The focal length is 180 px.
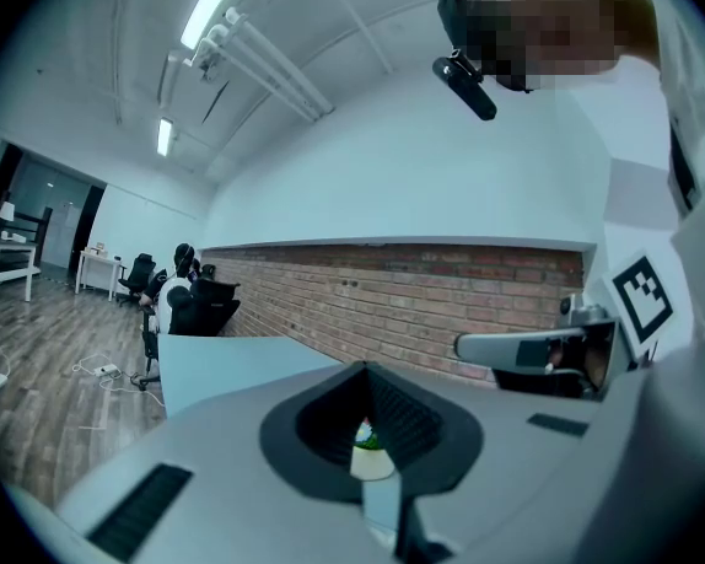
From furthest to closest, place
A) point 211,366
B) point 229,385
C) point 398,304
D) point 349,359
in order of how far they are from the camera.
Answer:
point 349,359
point 398,304
point 211,366
point 229,385

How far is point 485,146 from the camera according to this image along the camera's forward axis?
0.574 meters

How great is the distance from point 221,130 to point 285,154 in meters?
1.666

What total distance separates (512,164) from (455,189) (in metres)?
0.278

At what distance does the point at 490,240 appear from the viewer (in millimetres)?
574

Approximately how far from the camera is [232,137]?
214.4 centimetres

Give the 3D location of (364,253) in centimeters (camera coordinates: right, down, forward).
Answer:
(6.5, -16.0, 103.1)

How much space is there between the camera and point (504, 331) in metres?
0.579

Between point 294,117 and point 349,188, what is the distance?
1.790 meters

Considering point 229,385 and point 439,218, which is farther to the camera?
point 439,218

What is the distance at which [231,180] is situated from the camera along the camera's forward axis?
9.619 feet

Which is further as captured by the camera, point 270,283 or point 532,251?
point 270,283

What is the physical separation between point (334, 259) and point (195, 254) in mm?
4245

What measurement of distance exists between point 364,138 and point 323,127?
668 mm

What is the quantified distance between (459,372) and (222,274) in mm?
2964

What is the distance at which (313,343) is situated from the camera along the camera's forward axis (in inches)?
44.72

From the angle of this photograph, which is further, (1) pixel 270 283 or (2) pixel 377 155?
(1) pixel 270 283

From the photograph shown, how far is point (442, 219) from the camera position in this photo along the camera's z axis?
660 mm

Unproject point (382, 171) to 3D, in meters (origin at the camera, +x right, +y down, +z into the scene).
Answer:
(0.154, -0.589, 0.876)

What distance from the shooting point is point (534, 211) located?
1.491 ft

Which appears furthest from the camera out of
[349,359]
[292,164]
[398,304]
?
[292,164]

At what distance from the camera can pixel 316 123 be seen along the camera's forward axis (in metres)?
1.473

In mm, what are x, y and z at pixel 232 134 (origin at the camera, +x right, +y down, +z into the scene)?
(-1897, -2219, 2095)
